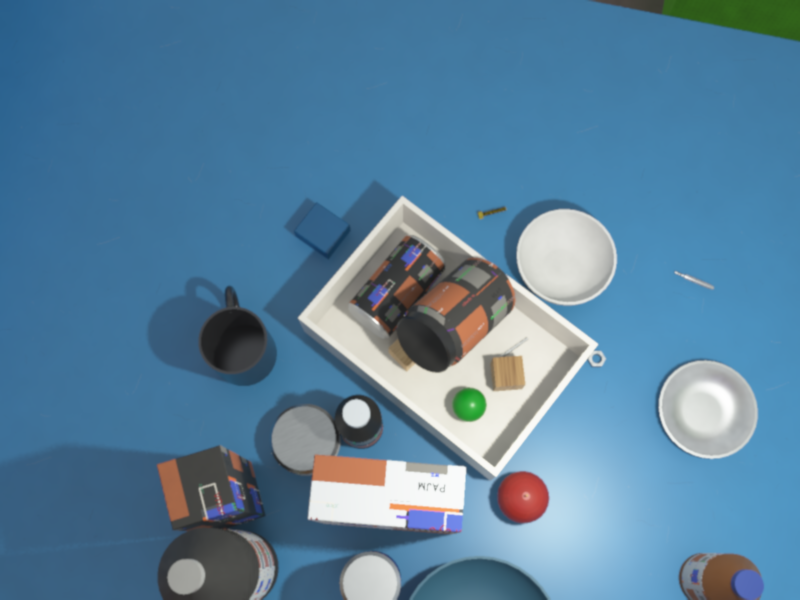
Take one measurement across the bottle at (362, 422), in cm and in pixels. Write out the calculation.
Real size ≈ 5.4 cm
Endpoints: (335, 422), (382, 422)
Size in the image = 382 − 335 = 47 px
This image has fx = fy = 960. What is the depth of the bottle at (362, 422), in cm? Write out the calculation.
Depth = focal length × real size ÷ size in the image = 960 × 5.4 ÷ 47 = 110.3 cm
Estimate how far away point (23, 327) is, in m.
1.233
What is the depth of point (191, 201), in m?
1.274
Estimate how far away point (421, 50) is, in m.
1.327
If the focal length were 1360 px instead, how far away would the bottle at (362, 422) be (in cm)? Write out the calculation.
Depth = focal length × real size ÷ size in the image = 1360 × 5.4 ÷ 47 = 156.3 cm
